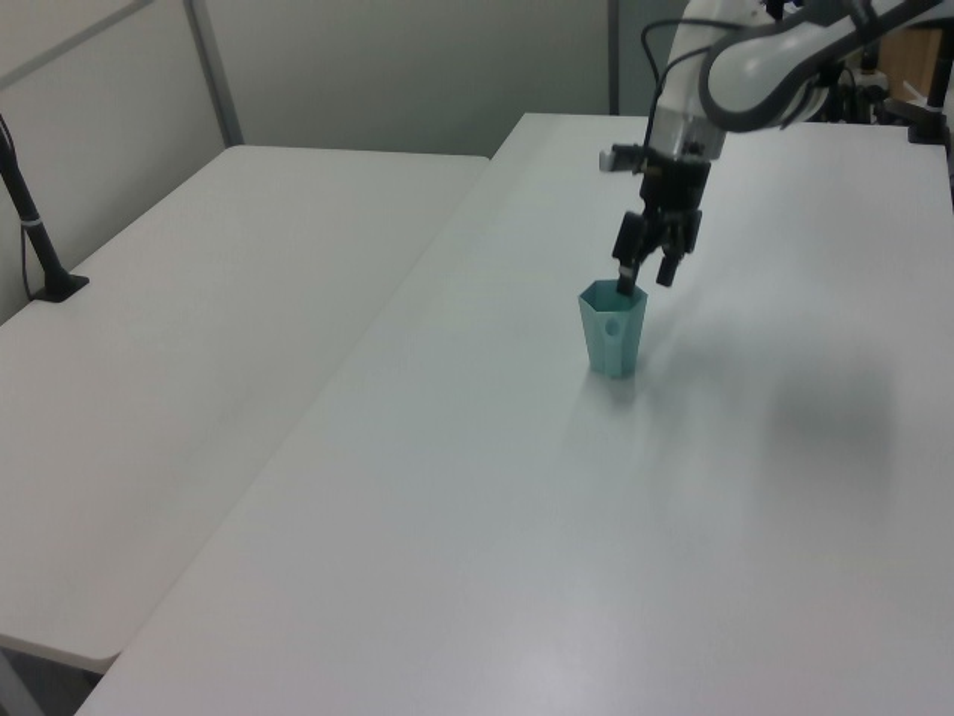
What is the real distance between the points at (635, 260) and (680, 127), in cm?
16.1
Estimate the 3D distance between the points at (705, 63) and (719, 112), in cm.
5.3
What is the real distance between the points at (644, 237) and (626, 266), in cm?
4.5
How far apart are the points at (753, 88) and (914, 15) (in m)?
0.153
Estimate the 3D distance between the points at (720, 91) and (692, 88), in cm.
11.4
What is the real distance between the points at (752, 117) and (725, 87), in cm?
4.0
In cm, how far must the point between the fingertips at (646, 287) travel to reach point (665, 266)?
4.8
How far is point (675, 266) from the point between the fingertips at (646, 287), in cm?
5.1
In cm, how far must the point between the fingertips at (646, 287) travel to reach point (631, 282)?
5.1
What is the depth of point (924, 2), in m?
0.831
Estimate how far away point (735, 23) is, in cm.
99.3
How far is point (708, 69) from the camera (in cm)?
92.3
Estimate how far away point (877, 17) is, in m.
0.844
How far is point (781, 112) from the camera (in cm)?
92.7
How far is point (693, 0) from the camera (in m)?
1.014
